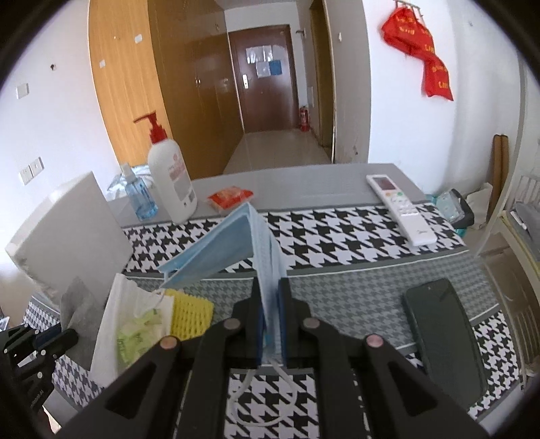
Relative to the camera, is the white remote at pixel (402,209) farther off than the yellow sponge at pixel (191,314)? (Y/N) Y
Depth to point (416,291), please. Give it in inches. 7.0
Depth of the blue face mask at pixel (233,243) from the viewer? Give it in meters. 0.141
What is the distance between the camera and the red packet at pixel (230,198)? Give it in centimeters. 34.1
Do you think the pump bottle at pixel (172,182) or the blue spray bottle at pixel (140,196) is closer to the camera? pump bottle
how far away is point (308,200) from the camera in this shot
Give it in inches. 13.8
